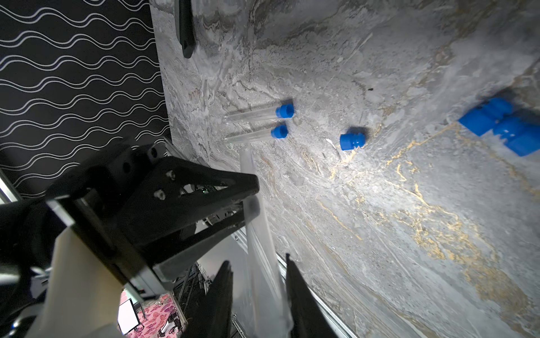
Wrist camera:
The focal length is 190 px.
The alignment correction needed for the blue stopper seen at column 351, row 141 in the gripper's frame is 87 millimetres right and 25 millimetres up.
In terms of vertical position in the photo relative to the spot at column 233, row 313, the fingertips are further up.
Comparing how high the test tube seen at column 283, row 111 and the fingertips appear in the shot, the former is higher.
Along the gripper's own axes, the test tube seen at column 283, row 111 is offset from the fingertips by 25 millimetres right, 38 millimetres up and 177 millimetres forward.
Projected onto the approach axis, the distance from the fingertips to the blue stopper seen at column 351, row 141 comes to 114 millimetres.
